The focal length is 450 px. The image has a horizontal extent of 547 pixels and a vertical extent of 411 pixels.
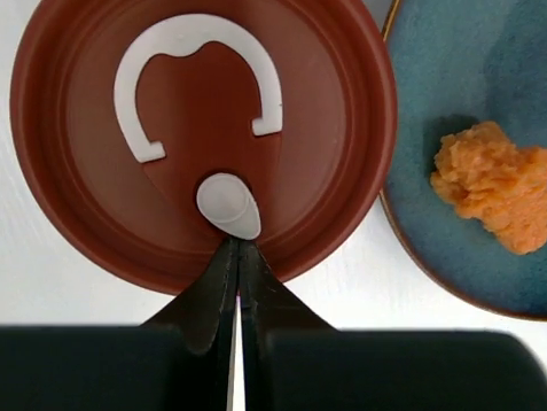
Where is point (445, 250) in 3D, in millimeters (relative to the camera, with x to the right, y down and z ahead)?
(76, 20, 203)

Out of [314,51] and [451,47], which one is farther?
[451,47]

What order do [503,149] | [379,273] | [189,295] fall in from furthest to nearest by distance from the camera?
[379,273] → [503,149] → [189,295]

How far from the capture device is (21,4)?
16.6cm

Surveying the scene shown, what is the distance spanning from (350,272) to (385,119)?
10.8 cm

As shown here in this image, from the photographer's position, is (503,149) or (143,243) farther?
(503,149)

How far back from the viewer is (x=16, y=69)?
120mm

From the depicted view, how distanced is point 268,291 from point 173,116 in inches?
2.61

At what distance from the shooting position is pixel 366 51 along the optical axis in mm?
136

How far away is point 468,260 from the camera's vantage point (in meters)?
0.21

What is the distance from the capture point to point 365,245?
0.22 m

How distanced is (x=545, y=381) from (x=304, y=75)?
11.8 cm

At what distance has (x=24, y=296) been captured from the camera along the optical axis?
21.8 centimetres

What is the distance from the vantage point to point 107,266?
0.14m

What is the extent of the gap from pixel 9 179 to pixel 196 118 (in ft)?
0.37

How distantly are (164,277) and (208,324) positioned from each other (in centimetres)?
6.9

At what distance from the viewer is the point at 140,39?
0.13 metres

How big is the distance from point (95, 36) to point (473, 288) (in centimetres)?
18.7

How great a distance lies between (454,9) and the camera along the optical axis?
168mm

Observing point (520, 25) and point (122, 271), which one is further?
point (520, 25)

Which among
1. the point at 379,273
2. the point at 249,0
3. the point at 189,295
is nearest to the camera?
the point at 189,295

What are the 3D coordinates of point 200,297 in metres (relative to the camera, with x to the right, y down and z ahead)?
(-0.016, 0.020, 0.094)

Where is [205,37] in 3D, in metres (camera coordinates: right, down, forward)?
(-0.020, -0.050, 0.131)
